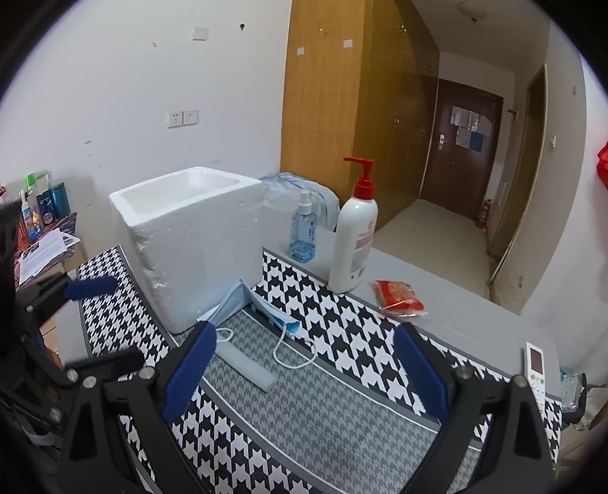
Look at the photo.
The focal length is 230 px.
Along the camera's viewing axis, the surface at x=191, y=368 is 3.2 in out.
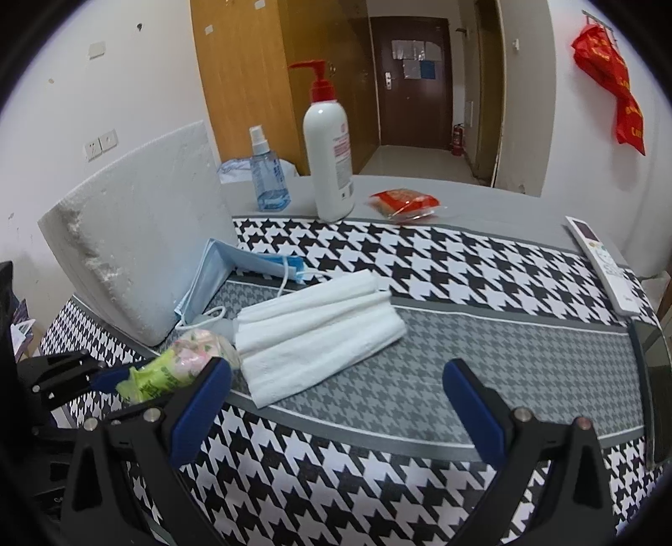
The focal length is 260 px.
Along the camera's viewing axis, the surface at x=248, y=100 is 43.2 in out.
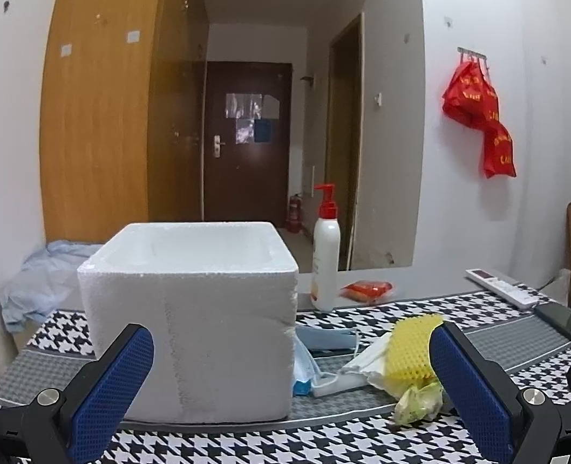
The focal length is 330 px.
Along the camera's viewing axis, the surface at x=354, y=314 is 20.2 in out.
